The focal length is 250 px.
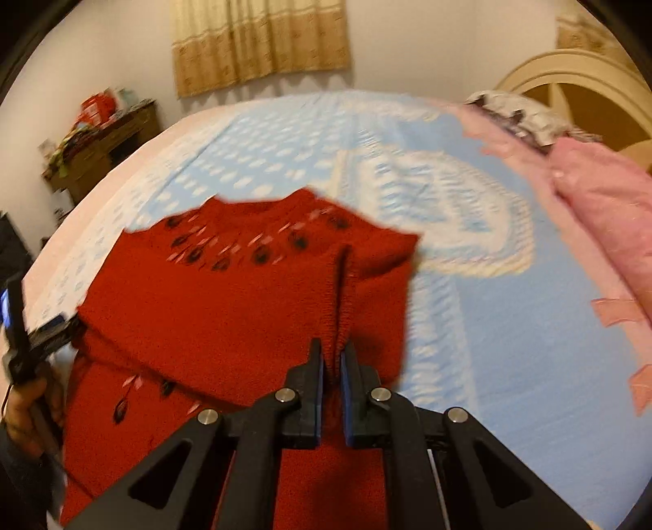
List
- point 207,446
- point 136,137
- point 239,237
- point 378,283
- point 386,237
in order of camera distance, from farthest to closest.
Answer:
point 136,137
point 239,237
point 386,237
point 378,283
point 207,446

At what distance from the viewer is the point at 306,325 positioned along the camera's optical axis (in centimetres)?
18.7

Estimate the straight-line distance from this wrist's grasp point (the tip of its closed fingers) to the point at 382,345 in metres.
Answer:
0.060

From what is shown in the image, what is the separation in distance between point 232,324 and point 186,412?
0.086 m

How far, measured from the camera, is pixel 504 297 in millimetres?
204

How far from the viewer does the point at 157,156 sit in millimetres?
600

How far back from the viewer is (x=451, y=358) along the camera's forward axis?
17.1 cm

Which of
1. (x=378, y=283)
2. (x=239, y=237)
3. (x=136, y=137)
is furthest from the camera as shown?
(x=136, y=137)

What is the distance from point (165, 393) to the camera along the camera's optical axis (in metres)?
0.166

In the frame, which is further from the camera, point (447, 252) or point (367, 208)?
point (367, 208)

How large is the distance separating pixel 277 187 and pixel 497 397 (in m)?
0.373

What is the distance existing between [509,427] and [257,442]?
0.173 meters

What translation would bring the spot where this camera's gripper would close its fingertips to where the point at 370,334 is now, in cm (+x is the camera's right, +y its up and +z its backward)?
(3.0, -0.3, -4.9)

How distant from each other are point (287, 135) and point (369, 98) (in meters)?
0.582

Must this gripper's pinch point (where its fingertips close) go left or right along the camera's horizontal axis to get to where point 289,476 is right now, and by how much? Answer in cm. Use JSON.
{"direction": "left", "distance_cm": 2.5}

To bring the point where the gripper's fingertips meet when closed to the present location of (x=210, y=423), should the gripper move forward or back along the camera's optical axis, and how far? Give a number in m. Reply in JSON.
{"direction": "back", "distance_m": 0.068}

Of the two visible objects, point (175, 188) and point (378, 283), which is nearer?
point (378, 283)

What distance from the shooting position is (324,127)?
54.3 cm

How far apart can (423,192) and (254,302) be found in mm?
279

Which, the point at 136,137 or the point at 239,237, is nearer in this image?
the point at 239,237

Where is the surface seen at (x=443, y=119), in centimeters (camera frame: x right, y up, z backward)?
(36.9, 51.2, -61.4)

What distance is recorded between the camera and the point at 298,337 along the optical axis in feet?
0.600

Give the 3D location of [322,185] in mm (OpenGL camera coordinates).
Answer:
(-8, 139, -349)

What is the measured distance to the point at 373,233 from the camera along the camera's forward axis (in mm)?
262

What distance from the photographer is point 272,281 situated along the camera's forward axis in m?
0.222

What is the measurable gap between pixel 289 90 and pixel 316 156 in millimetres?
1838

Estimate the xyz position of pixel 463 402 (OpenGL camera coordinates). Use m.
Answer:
(0.097, -0.087, -0.144)
